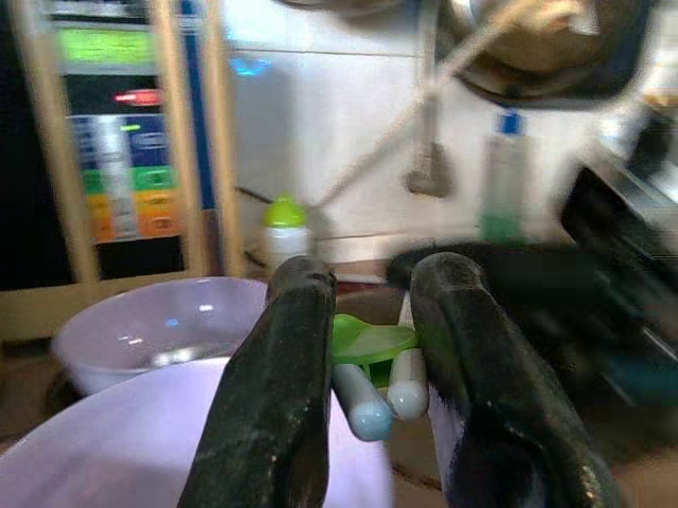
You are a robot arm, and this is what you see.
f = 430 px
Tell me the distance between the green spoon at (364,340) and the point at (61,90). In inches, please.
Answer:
13.2 in
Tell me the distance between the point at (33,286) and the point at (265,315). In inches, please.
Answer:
13.9 in
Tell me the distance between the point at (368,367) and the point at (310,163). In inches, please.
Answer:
19.3 in
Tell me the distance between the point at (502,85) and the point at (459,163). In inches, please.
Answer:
4.6 in
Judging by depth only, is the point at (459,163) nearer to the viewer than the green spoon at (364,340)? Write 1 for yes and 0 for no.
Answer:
0
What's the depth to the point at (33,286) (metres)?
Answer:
0.343 m
